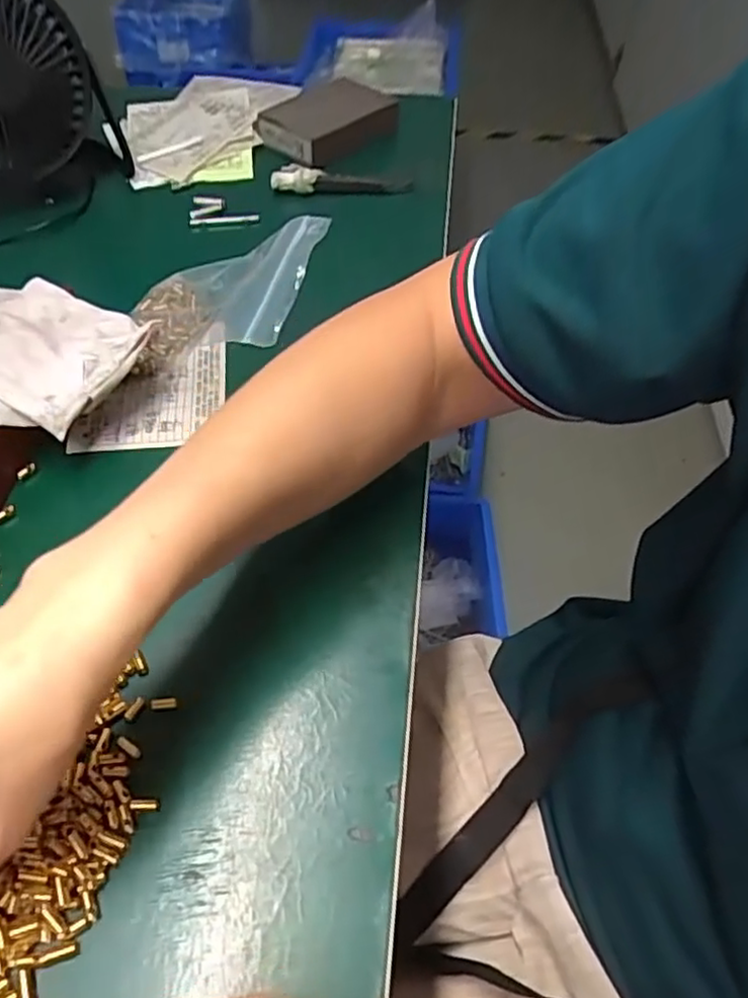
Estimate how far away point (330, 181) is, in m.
0.530
